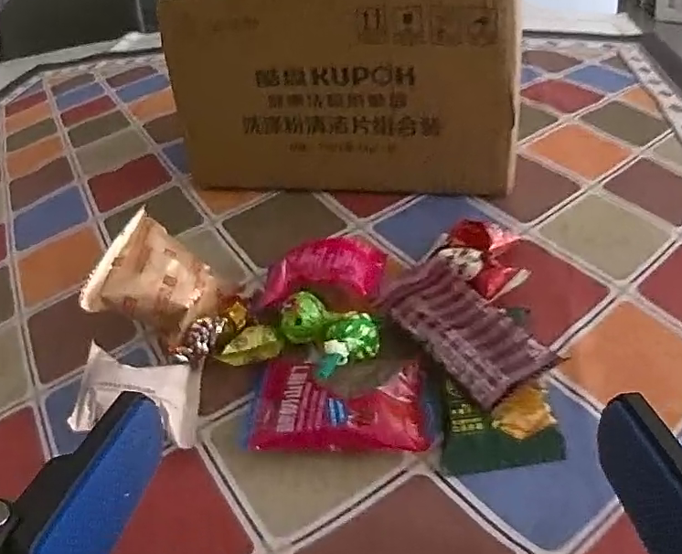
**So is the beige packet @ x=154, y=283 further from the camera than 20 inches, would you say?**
Nope.

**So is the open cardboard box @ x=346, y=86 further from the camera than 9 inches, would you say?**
Yep.

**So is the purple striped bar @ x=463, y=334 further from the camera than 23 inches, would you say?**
Nope.

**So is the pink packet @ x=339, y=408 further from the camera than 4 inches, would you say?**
Yep.

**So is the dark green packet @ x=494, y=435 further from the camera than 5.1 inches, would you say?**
Yep.

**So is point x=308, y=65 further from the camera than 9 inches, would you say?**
Yep.

